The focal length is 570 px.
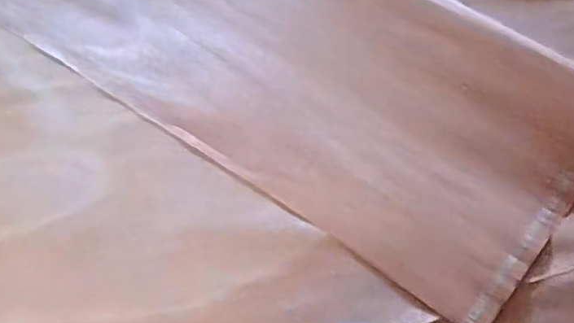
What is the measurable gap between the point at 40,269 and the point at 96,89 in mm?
214

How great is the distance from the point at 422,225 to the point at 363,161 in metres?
0.092

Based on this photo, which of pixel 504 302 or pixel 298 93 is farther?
pixel 298 93

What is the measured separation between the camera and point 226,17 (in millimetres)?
713

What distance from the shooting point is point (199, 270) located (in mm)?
559

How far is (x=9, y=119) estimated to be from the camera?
2.247ft

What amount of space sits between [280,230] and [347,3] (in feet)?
0.926

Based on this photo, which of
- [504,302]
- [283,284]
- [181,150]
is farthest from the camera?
[181,150]

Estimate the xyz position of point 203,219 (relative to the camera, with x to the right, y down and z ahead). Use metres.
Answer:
(-0.079, 0.057, 0.582)

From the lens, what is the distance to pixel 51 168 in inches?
25.45

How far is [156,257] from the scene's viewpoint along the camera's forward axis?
574mm

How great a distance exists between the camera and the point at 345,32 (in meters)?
0.653

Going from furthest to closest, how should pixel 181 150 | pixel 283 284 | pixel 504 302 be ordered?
pixel 181 150 → pixel 283 284 → pixel 504 302

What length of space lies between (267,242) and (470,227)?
19.6 cm

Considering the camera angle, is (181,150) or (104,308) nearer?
(104,308)

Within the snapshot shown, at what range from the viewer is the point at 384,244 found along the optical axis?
539 mm

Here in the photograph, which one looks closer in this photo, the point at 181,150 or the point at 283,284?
the point at 283,284

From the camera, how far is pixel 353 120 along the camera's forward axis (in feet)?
1.997

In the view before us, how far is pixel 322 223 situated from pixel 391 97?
0.526 ft

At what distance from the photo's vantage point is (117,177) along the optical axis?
62.4 cm

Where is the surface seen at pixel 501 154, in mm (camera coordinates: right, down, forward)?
(219, -7, 558)

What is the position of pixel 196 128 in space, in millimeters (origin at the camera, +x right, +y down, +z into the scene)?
(-94, -36, 639)

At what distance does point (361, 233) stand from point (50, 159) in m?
0.347
